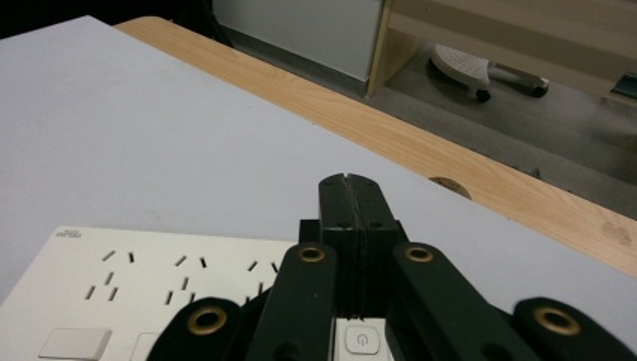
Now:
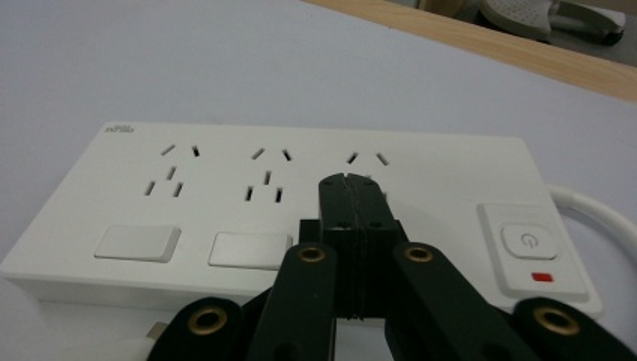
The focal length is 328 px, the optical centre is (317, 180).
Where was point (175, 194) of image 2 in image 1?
[110, 298]
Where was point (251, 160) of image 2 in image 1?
[174, 266]
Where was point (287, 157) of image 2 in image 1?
[203, 264]
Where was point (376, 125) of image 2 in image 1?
[286, 222]
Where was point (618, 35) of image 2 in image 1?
[544, 89]
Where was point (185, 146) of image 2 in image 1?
[123, 252]
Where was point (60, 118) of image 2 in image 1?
[15, 207]
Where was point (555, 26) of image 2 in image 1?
[494, 76]
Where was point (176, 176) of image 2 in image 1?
[113, 281]
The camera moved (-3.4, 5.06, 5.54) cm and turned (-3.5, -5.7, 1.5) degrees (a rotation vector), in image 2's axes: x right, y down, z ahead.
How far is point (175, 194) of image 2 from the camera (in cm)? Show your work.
Match in image 1: (110, 298)
Lens distortion: small
With the camera's turn undone = (110, 298) rotated by (3.5, 5.7, -1.5) degrees = (159, 275)
Parallax in y = 275 - 194 = 81 px
Pixels from centre = 275 - 180 = 95 px
Depth = (focal length * move down - pixels from centre * move ahead) / parallax = (328 * 5.06 - 95 * 5.54) / 81 = (1659.68 - 526.3) / 81 = 1133.38 / 81 = 14.0 cm
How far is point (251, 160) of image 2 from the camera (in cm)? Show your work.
Match in image 1: (174, 266)
Lens distortion: small
With the camera's turn undone = (174, 266) rotated by (3.5, 5.7, -1.5) degrees = (215, 245)
Parallax in y = 245 - 160 = 85 px
Pixels from centre = 245 - 180 = 65 px
Depth = (focal length * move down - pixels from centre * move ahead) / parallax = (328 * 5.06 - 65 * 5.54) / 85 = (1659.68 - 360.1) / 85 = 1299.58 / 85 = 15.3 cm
